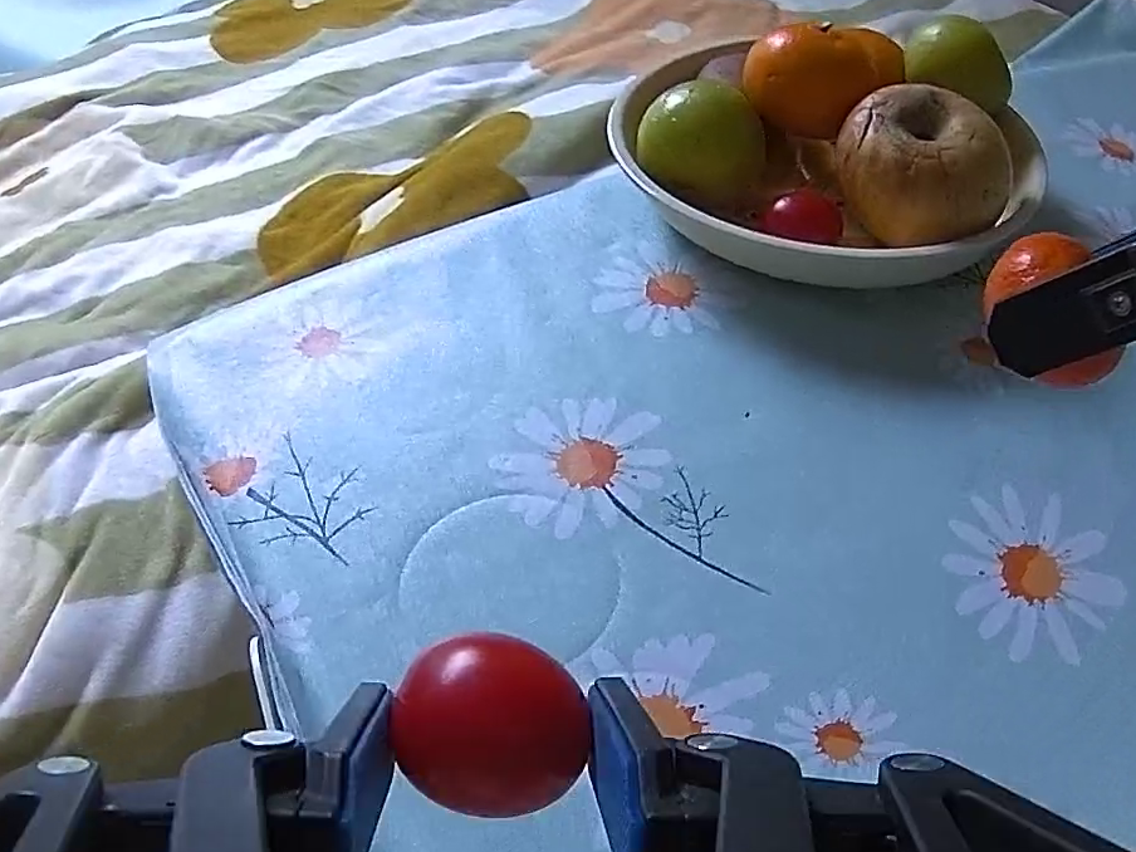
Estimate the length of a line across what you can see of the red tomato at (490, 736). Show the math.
Physical size ~ 2.8 cm
Opposite edges: (490, 633), (490, 818)
Apparent size = 818 - 633 = 185 px
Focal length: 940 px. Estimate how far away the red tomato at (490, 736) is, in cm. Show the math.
Depth = focal length * physical size / apparent size = 940 * 2.8 / 185 = 14.2 cm
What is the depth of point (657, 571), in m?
0.28
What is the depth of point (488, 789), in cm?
13.5
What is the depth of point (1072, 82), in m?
0.44
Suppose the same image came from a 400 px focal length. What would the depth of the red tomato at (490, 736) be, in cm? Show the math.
Depth = focal length * physical size / apparent size = 400 * 2.8 / 185 = 6.1 cm
